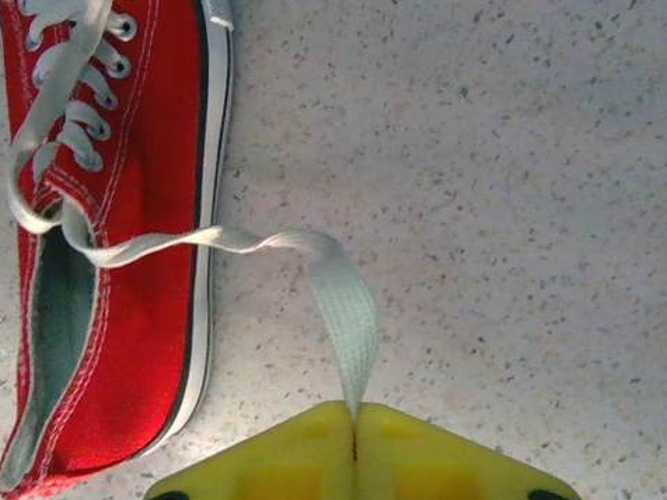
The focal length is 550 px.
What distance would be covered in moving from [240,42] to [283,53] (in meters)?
0.020

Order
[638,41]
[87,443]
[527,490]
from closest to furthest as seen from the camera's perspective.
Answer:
[527,490], [87,443], [638,41]

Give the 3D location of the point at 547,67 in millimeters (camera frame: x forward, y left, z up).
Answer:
(215, -86, 74)

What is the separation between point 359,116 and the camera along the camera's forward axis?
0.227m

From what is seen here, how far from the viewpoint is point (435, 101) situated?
0.730 ft

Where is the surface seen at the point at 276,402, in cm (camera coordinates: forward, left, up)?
(23.3, 2.4, -6.4)

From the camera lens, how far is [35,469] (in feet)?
0.583

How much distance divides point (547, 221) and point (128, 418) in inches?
6.85

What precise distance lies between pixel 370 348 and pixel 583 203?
13.7 centimetres

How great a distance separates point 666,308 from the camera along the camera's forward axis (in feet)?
0.685

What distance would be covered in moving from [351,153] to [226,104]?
0.055 meters

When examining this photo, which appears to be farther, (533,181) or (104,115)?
(533,181)

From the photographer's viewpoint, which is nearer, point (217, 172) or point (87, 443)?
point (87, 443)

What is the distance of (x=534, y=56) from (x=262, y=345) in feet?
0.536

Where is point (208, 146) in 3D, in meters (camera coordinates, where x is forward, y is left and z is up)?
(0.216, 0.049, 0.041)

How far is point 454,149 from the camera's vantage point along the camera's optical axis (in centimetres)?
22.1

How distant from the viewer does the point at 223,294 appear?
0.776 feet

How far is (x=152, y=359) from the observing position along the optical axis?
20.1 centimetres

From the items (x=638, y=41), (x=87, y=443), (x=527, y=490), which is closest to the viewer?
(x=527, y=490)

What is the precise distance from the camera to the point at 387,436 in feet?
0.258

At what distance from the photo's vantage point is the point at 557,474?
0.215m

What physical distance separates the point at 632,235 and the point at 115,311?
0.194 meters

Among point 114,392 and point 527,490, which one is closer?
point 527,490
